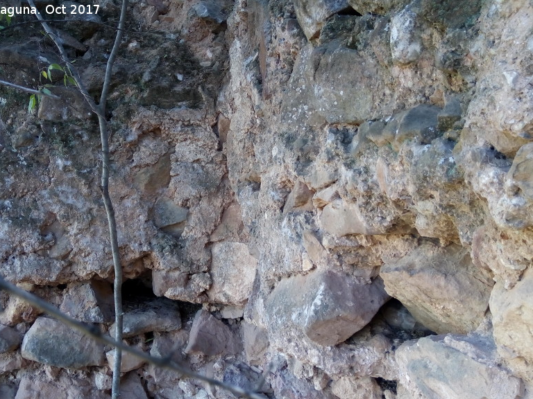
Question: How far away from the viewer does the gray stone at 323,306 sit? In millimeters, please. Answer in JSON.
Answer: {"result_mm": 1941}

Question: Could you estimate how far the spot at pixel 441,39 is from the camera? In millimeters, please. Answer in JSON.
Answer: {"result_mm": 1592}

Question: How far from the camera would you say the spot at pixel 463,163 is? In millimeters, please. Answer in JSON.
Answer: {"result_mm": 1489}

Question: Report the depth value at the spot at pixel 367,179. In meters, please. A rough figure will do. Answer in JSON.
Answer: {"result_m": 1.77}

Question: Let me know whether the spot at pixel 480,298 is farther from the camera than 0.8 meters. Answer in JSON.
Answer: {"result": true}

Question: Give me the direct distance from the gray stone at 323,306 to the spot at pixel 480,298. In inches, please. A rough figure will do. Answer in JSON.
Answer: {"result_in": 16}

